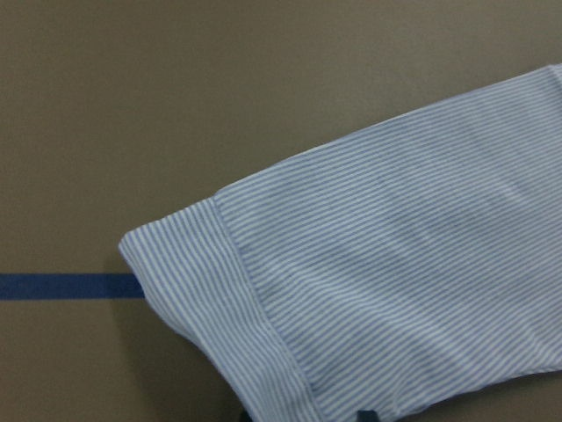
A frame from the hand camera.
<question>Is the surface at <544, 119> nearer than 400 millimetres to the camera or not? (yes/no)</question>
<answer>yes</answer>
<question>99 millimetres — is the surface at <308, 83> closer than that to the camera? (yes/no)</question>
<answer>no</answer>
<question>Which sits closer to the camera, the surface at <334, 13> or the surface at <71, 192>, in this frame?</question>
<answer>the surface at <71, 192></answer>
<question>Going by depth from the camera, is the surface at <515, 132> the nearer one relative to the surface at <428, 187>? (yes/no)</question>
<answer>no</answer>
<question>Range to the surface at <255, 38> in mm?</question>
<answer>roughly 216 millimetres</answer>
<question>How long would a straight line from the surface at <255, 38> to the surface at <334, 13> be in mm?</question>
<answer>roughly 54 millimetres</answer>
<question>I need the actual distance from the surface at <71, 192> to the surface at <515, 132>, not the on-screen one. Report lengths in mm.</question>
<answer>roughly 243 millimetres</answer>
